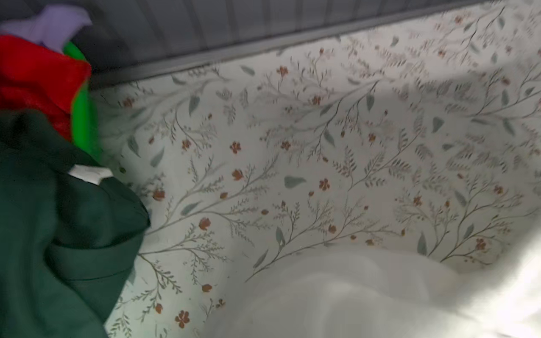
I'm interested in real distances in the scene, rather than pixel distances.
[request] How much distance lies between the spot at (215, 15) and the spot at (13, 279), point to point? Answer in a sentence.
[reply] It's about 37cm.
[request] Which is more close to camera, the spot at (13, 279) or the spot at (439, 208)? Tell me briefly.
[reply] Should be the spot at (13, 279).
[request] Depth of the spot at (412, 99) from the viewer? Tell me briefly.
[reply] About 45cm.
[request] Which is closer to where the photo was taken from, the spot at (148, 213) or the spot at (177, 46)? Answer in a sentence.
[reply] The nearer one is the spot at (148, 213).
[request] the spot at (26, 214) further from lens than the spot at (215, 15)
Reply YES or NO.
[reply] NO.
